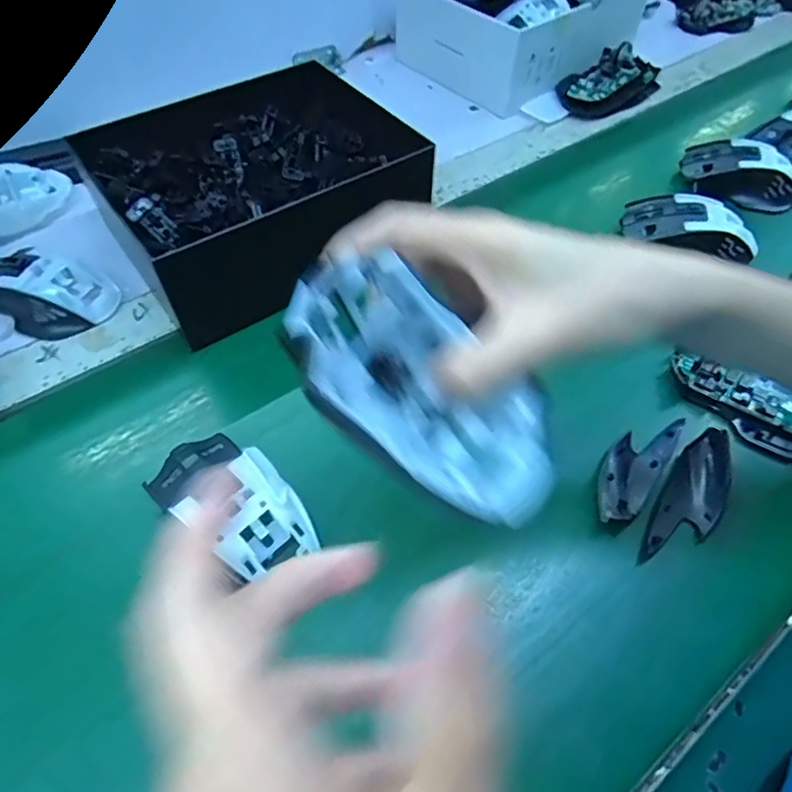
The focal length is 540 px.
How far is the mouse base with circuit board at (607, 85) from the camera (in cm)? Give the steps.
Edges: (569, 115), (643, 60)
Actual size ≈ 10.6 cm
Size in pixels = √((643 − 569)² + (115 − 60)²) = 92 px
Depth = focal length × actual size ÷ size in pixels = 540 × 10.6 ÷ 92 = 62.2 cm
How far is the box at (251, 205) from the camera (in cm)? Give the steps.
Edges: (139, 272), (424, 136)
Actual size ≈ 26.7 cm
Size in pixels = √((424 − 139)² + (272 − 136)²) = 316 px
Depth = focal length × actual size ÷ size in pixels = 540 × 26.7 ÷ 316 = 45.6 cm
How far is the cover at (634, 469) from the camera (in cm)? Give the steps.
Edges: (680, 418), (616, 523)
Actual size ≈ 7.9 cm
Size in pixels = √((680 − 616)² + (523 − 418)²) = 123 px
Depth = focal length × actual size ÷ size in pixels = 540 × 7.9 ÷ 123 = 34.7 cm
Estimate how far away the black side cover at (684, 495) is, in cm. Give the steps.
Edges: (711, 427), (645, 562)
Actual size ≈ 9.4 cm
Size in pixels = √((711 − 645)² + (562 − 427)²) = 150 px
Depth = focal length × actual size ÷ size in pixels = 540 × 9.4 ÷ 150 = 33.8 cm
